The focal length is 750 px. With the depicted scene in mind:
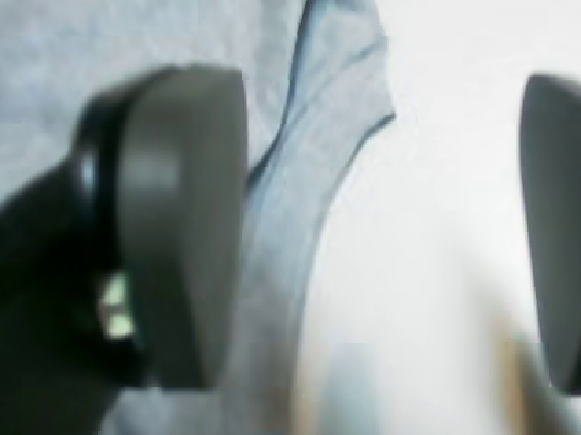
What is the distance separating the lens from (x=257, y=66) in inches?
9.59

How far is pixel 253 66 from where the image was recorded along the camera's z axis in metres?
0.244

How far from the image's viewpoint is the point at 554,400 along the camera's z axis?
0.201 meters

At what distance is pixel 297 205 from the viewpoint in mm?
234

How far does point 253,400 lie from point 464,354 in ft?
0.208

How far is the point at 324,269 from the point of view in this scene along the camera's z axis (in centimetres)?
22.8

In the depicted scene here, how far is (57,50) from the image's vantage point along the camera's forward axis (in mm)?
269

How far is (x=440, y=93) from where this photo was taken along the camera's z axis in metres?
0.226

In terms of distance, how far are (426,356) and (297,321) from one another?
0.131ft

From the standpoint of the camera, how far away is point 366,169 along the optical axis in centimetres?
23.0

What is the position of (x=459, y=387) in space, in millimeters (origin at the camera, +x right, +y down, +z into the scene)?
(48, 48, 210)

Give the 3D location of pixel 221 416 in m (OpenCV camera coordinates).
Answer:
(-0.019, 0.058, 0.228)

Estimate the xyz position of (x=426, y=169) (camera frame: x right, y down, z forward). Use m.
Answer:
(0.042, -0.015, 0.224)

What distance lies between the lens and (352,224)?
0.748 feet
